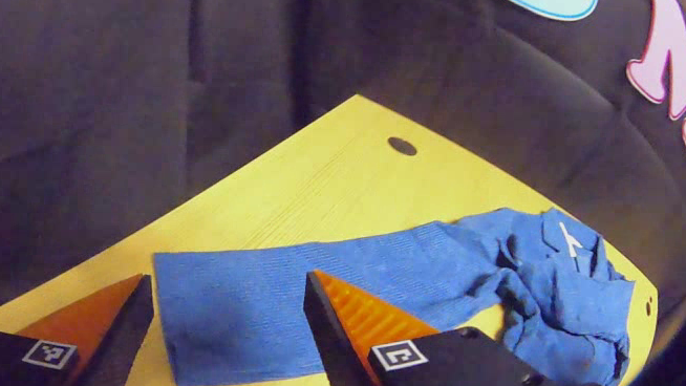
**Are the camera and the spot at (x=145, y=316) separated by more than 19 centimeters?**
No

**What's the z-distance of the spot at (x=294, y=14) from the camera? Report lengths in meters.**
Close to 0.604 meters.

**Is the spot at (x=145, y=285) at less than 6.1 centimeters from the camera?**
No

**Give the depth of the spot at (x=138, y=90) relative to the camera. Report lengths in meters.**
0.476 meters from the camera.

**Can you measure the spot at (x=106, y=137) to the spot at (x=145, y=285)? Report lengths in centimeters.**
Close to 49.2 centimeters.

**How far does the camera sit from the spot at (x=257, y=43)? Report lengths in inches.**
I'd estimate 24.2 inches.

